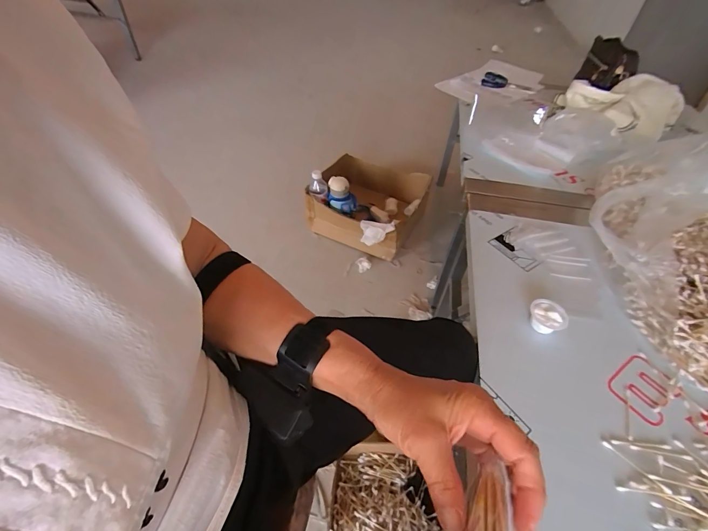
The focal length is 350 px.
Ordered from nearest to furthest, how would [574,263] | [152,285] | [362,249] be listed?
[152,285], [574,263], [362,249]

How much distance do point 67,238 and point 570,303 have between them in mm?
643

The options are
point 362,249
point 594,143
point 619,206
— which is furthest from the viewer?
point 362,249

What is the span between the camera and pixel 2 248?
134 mm

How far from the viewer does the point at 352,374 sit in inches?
10.64

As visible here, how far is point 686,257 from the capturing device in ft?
1.98

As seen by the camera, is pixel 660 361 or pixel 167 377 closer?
pixel 167 377

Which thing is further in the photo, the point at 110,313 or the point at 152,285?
the point at 152,285

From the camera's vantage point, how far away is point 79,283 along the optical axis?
0.506ft

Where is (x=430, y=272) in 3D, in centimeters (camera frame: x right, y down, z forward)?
(26.4, 2.3, 119.7)

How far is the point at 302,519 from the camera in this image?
0.39 metres

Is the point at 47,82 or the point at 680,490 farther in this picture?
the point at 680,490

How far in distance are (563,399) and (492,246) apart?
0.946 feet

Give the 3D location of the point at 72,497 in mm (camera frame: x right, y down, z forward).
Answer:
(-113, 93, 139)

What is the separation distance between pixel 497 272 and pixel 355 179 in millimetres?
980

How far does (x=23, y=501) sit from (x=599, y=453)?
530 millimetres

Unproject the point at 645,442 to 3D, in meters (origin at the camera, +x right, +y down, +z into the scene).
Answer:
(0.359, 0.218, 0.426)

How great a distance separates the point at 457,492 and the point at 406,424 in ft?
0.16

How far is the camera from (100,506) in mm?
148

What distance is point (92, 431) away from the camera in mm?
149

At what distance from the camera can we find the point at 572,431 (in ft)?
1.42

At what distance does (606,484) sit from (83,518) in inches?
19.54

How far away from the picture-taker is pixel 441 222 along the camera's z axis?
1411 millimetres
